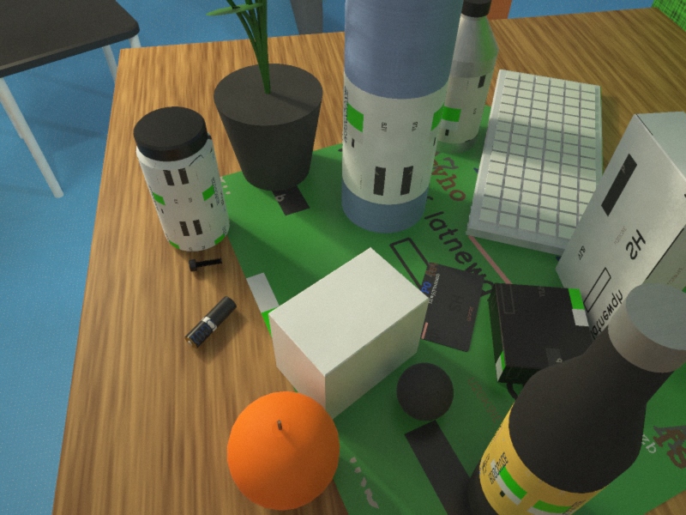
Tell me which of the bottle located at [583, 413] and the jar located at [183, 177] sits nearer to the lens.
The bottle.
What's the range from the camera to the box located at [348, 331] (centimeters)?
37.2 centimetres.
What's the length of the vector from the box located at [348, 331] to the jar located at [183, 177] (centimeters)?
19.3 centimetres.
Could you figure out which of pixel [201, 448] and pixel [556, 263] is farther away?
Pixel [556, 263].
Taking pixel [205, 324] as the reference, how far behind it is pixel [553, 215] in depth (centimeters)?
8.4 centimetres.
